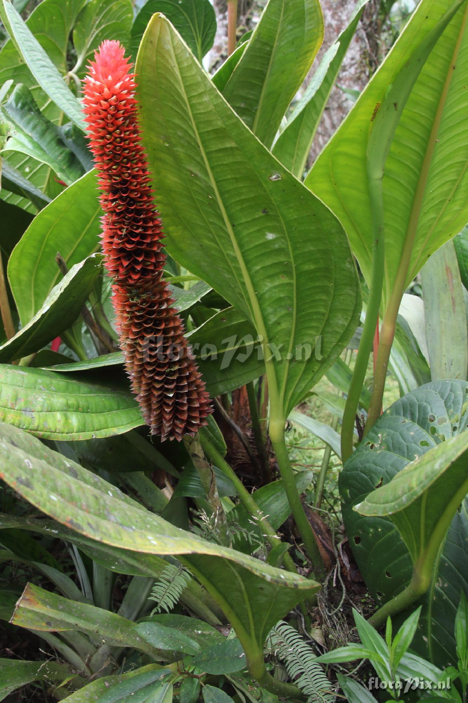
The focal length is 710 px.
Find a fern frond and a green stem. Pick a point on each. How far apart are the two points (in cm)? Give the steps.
Fern frond: pixel (169, 587), depth ≈ 72.1 cm
Green stem: pixel (369, 317), depth ≈ 83.2 cm
Offset across the image ≈ 35.6 cm
Depth offset = 83.2 − 72.1 = 11.1 cm
Straight-line distance = √(offset across the image² + depth offset²) = √(35.6² + 11.1²) = 37.3 cm
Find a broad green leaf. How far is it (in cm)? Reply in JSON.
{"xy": [246, 219], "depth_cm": 73.3}
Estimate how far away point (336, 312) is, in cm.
79.1
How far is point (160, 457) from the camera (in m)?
0.954
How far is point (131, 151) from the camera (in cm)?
70.0
